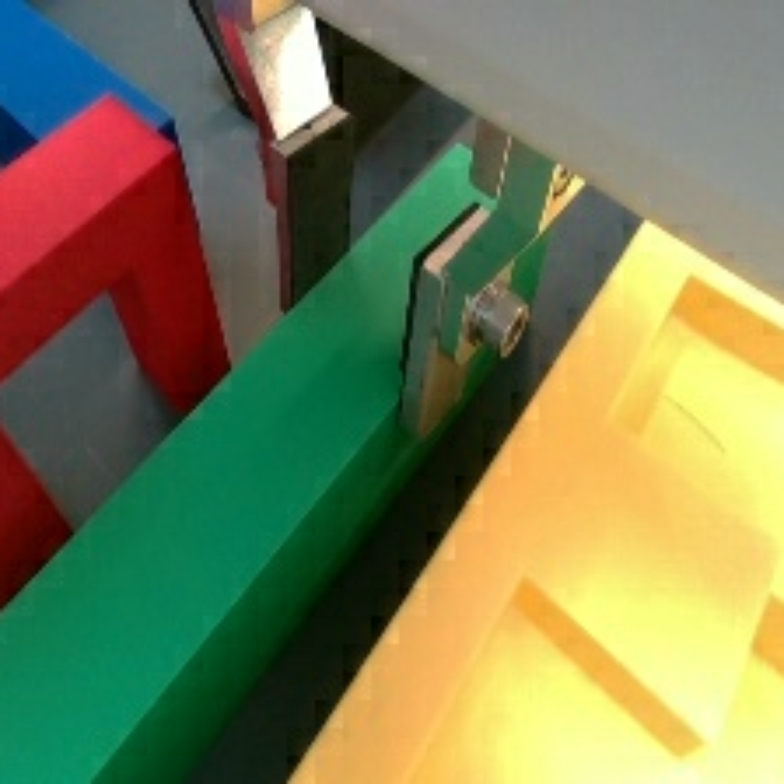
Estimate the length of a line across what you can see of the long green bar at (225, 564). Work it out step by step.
Actual size ≈ 4.8 cm
Edges: (134, 478), (292, 626)
Apparent size = √((292 - 134)² + (626 - 478)²) = 216 px
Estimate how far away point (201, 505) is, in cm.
11.9
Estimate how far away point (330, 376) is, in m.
0.136
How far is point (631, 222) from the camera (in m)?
0.210
